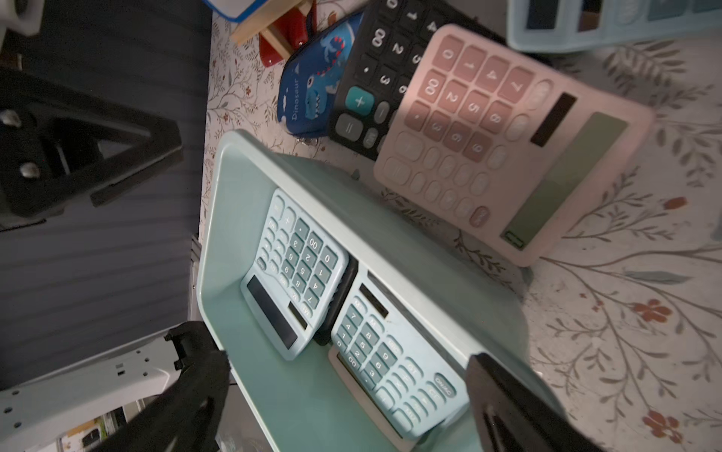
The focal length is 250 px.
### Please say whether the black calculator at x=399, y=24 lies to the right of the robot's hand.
Yep.

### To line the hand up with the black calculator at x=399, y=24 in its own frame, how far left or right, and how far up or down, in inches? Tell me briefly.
Shift 1.4 in right and 5.0 in up.

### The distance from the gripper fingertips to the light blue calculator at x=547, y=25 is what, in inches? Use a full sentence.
Measured from the fingertips, the light blue calculator at x=547, y=25 is 9.1 in away.

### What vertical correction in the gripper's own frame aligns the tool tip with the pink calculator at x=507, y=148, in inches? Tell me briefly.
Go 1.9 in up.

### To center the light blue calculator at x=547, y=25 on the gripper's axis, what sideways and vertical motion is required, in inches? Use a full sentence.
It's 5.2 in right and 4.8 in up in the gripper's frame.

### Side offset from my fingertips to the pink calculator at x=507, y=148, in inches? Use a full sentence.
Measured sideways from the fingers, the position of the pink calculator at x=507, y=148 is 4.6 in right.

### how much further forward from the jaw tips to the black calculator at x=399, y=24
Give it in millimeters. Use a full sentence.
Along where the gripper points, the separation between its tips and the black calculator at x=399, y=24 is 168 mm.

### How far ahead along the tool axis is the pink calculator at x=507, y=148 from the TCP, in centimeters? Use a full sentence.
The approach-axis offset between the TCP and the pink calculator at x=507, y=148 is 13.3 cm.

